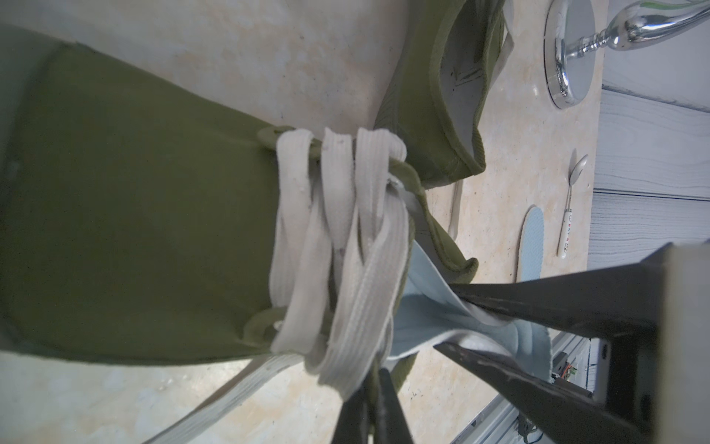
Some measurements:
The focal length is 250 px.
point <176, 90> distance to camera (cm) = 11.8
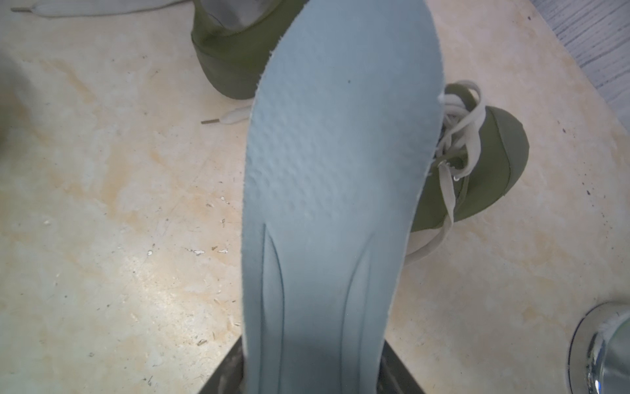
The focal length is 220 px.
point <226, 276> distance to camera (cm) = 21.0
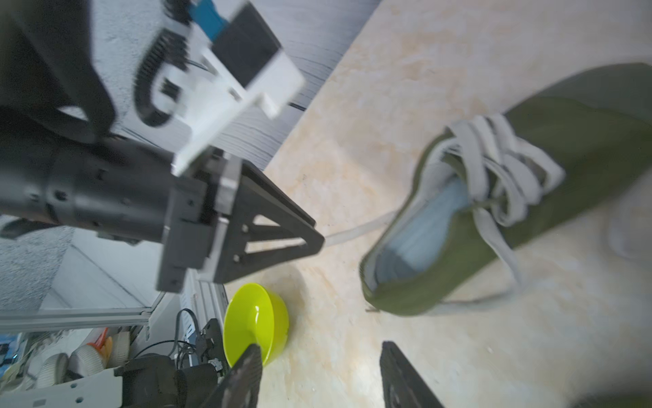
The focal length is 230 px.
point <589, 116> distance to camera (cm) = 16.0
